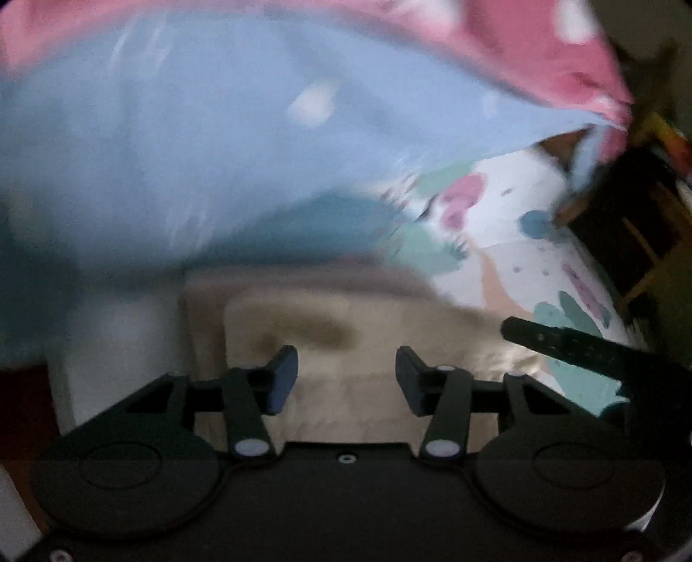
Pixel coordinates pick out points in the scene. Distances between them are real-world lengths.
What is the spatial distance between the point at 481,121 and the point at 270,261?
1.034ft

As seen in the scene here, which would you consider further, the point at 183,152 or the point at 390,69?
the point at 390,69

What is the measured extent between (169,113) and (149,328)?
166 mm

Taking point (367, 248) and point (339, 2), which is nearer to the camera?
point (339, 2)

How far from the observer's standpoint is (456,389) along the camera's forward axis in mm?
86

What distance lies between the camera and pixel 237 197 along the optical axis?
0.884 ft

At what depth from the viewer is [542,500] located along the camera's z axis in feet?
0.13

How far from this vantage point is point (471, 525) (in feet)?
0.13

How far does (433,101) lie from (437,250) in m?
0.24

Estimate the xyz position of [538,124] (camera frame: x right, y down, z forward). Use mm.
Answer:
(312, -258, 422)

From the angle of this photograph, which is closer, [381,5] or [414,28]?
[381,5]

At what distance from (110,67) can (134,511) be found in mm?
237

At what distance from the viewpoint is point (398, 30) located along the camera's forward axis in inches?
8.09

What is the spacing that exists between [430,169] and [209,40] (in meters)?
0.31

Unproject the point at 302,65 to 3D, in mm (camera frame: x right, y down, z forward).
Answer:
(-37, -167, 210)

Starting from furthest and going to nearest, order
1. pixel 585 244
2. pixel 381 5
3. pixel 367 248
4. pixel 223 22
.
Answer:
pixel 585 244 → pixel 367 248 → pixel 381 5 → pixel 223 22

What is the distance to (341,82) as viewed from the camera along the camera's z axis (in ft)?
0.78

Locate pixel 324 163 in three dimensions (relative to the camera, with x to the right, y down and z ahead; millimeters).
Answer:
(-24, -114, 300)

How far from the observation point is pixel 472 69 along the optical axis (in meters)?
0.28

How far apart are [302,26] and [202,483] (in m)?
0.26

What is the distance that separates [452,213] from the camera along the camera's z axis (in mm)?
506

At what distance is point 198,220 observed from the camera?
256 mm

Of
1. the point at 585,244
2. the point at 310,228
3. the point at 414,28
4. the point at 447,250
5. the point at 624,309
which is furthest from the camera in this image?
the point at 585,244
